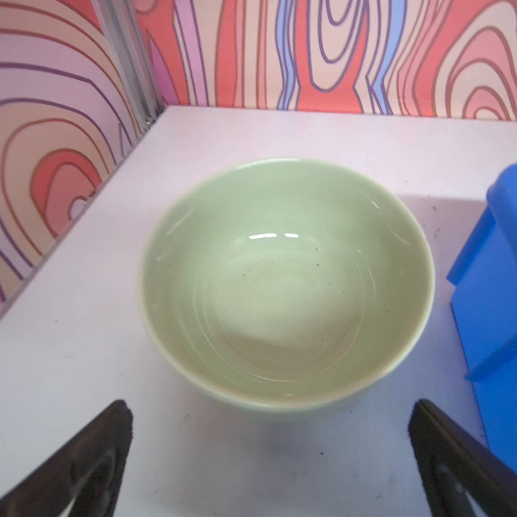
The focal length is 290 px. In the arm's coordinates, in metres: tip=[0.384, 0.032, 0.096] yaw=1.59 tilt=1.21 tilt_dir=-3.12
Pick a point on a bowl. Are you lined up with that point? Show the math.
Bowl: at (287, 284)
Where the gripper would land if lowered straight down: (271, 468)
Gap right in the picture ≈ 0.014 m
Gap up in the picture ≈ 0.112 m
Picture right, in the arm's axes = (cos(yaw), sin(yaw)) = (cos(1.59), sin(1.59)) = (-0.019, 1.000)
Picture up, in the arm's axes = (-sin(yaw), cos(yaw)) = (-1.000, -0.019)
Move = gap right × picture right + gap up × picture up = 0.014 × (-0.019, 1.000) + 0.112 × (-1.000, -0.019) = (-0.112, 0.012) m
Target = tip + move = (0.384, 0.032) + (-0.112, 0.012) = (0.272, 0.044) m
Length of the move = √((-0.112)² + 0.012²) = 0.113 m
Lined up (within 0.02 m)? 0.113 ≥ 0.02, so no
